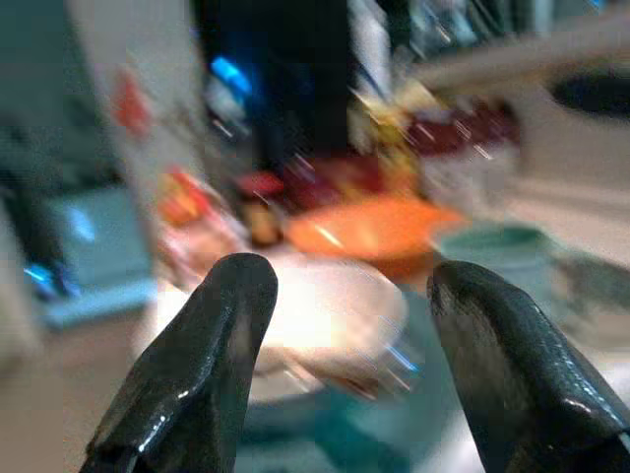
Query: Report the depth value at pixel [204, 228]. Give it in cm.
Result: ~50.3 cm
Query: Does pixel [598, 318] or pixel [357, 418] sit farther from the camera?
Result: pixel [598, 318]
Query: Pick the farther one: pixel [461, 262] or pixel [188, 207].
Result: pixel [188, 207]
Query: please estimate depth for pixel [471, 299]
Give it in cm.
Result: ~7.8 cm
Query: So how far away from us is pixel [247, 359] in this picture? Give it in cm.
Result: ~7.9 cm
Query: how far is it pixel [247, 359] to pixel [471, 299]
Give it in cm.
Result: ~4.6 cm
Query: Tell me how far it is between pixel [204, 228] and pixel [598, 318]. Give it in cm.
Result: ~41.9 cm
